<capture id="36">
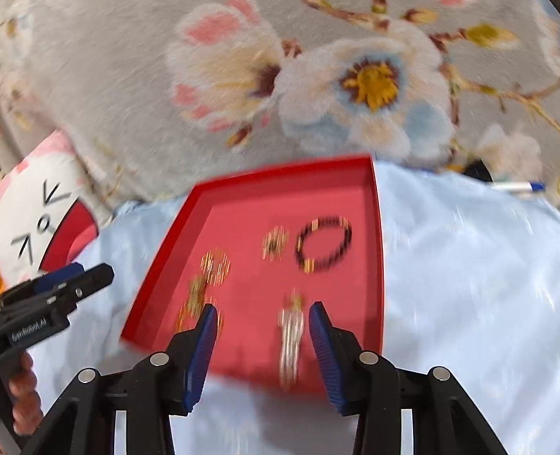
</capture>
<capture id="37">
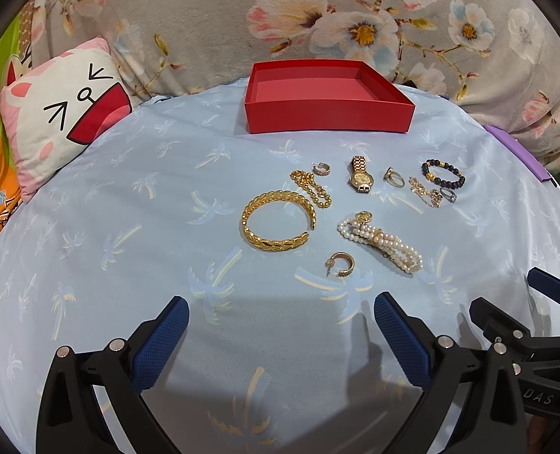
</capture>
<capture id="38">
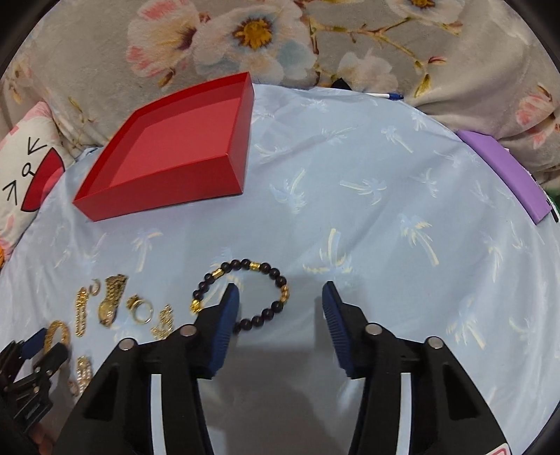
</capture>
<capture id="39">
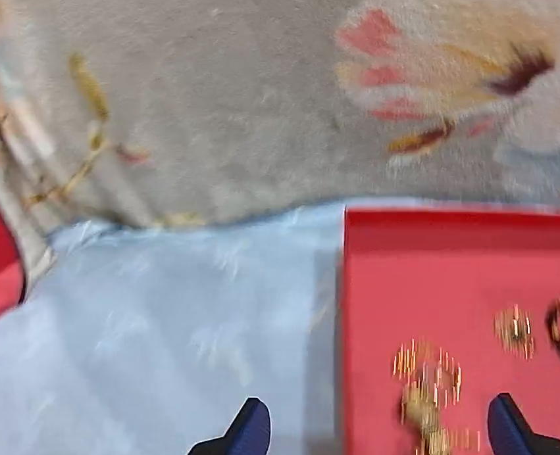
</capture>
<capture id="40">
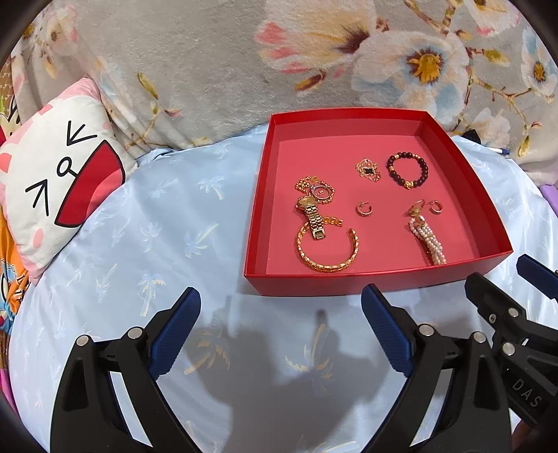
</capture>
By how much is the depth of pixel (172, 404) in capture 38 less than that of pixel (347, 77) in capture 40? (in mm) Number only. 228
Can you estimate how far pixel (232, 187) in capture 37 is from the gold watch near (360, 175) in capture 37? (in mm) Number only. 126
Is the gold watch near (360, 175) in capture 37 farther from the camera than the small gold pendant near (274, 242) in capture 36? No
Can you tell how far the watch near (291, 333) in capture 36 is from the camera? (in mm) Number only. 204
